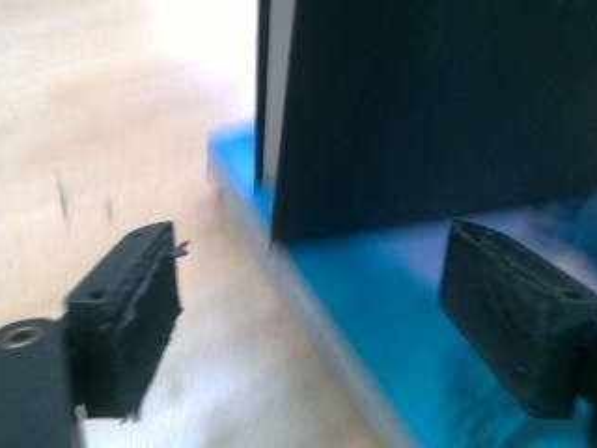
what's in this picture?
a blurry close-up of a dark, flat-sided object standing on something blue with a pale edge, on a light wood-like surface, with two black gripper fingers in front.

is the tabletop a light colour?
yes, it's a pale, wood-like surface.

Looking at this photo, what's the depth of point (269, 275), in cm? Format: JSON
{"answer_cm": 18.4}

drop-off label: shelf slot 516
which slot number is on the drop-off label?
slot 516

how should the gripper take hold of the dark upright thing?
close gently on its two flat sides

